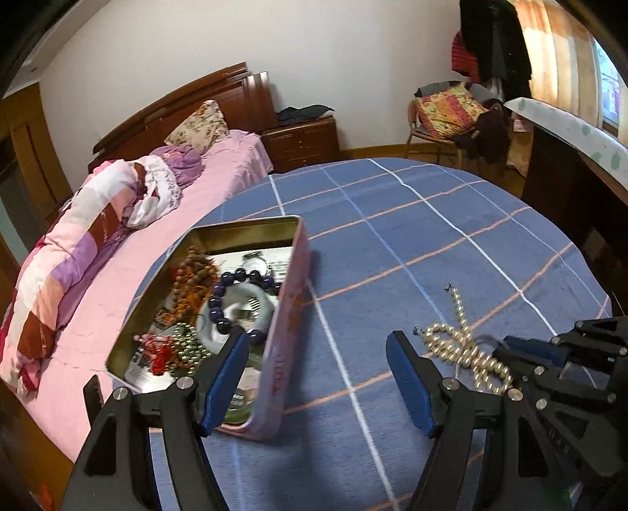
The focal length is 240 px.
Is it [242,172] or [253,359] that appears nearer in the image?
[253,359]

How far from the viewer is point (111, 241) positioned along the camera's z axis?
2.339ft

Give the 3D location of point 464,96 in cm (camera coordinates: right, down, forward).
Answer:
(90.7, -106.7, 97.2)

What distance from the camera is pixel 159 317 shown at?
0.213 meters

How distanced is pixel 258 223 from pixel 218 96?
1.819 metres

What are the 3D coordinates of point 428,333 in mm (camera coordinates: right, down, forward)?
(88, 49, 173)

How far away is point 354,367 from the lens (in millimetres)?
168

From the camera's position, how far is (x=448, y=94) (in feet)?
3.423

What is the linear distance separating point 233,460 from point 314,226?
26.4 centimetres

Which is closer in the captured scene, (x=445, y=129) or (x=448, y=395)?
(x=448, y=395)

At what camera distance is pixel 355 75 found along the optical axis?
1495 mm

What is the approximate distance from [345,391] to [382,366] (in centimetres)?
3.3

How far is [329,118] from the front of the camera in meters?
1.498

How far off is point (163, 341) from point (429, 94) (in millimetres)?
1792

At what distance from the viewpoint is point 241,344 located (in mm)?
98

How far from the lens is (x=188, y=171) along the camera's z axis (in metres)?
1.027

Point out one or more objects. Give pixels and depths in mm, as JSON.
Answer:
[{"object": "full jewelry tin", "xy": [293, 315], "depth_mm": 188}]

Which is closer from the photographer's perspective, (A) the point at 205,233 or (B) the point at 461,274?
(B) the point at 461,274
